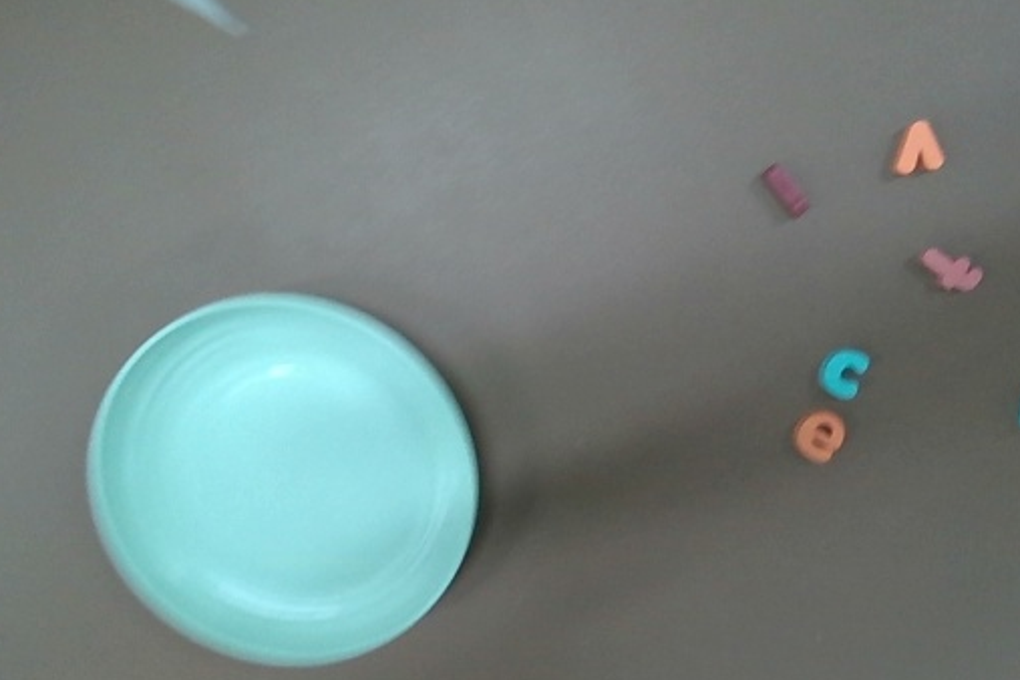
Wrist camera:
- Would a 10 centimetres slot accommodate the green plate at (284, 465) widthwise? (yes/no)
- no
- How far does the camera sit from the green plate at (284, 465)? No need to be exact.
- approx. 42 centimetres
